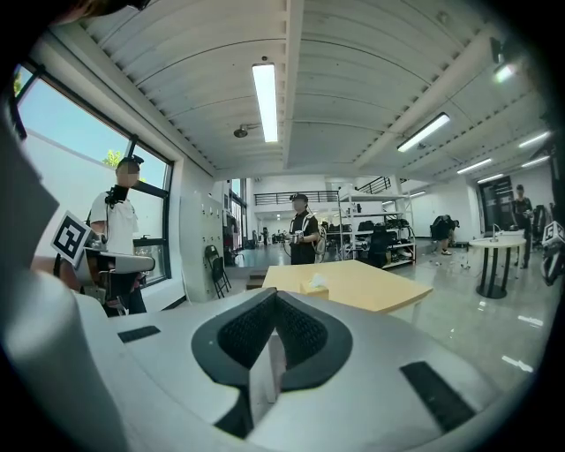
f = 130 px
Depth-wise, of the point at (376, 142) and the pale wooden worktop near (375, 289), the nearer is the pale wooden worktop near (375, 289).
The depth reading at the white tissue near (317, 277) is 65 cm.
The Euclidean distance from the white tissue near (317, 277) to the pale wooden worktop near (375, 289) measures 41 cm.
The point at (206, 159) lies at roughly 254 cm from the camera.
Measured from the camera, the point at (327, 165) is 306 cm away.
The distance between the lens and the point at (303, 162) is 304 cm.
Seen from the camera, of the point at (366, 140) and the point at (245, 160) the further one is the point at (245, 160).
